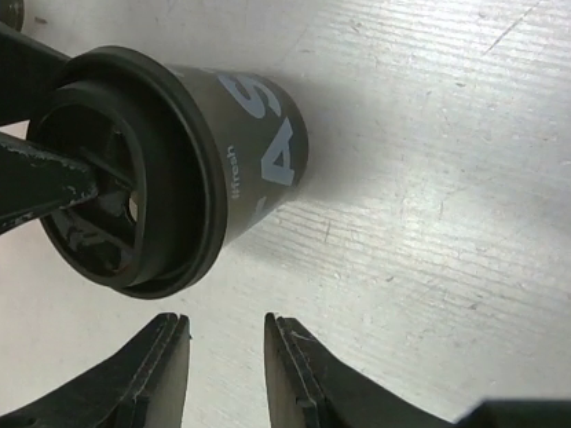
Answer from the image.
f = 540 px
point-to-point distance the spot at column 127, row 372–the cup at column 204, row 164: 84 millimetres
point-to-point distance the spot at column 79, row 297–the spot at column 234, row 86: 226 millimetres
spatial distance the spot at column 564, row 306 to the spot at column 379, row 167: 90 millimetres
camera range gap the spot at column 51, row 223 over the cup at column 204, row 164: 27 millimetres
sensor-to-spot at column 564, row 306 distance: 218 millimetres
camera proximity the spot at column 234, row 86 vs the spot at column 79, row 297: the spot at column 234, row 86
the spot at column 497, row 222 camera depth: 223 millimetres
